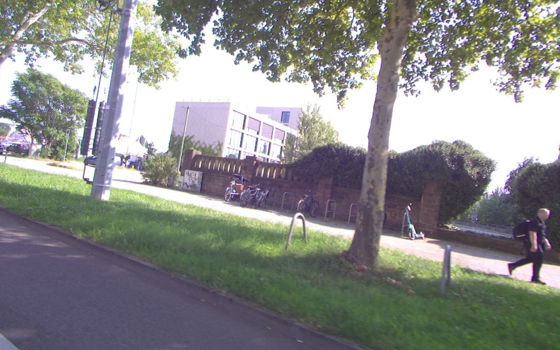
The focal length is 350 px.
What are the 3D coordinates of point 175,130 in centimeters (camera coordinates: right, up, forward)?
(-2046, 840, 6994)

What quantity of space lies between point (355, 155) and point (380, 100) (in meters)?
9.85

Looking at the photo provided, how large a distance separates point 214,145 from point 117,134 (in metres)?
53.7

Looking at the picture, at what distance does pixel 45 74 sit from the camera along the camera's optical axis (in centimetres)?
3806

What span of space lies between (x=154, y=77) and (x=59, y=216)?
1773cm

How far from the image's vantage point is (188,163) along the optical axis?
21.6 metres

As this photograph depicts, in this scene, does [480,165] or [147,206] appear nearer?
[147,206]

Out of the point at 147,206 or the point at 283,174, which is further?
the point at 283,174

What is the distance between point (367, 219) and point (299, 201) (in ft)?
26.2

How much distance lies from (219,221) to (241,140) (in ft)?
194

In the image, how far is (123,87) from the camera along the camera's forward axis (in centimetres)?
1090

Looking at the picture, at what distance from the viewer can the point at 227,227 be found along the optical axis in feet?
25.7

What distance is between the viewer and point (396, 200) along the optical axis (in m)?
14.8

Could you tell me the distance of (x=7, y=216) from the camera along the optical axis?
689 centimetres

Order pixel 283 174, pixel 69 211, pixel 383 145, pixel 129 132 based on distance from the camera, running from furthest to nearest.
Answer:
1. pixel 129 132
2. pixel 283 174
3. pixel 69 211
4. pixel 383 145

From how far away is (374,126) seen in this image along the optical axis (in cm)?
611

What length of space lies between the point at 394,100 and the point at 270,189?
12559 mm

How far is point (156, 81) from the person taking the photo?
78.2 feet

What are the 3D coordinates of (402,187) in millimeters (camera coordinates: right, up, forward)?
(5150, -501, 14596)

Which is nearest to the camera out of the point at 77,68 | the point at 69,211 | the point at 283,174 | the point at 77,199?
the point at 69,211

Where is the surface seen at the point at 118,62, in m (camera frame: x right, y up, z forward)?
(-4.89, 3.28, 10.78)

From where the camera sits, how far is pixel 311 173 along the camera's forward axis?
1688cm

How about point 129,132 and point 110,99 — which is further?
point 129,132
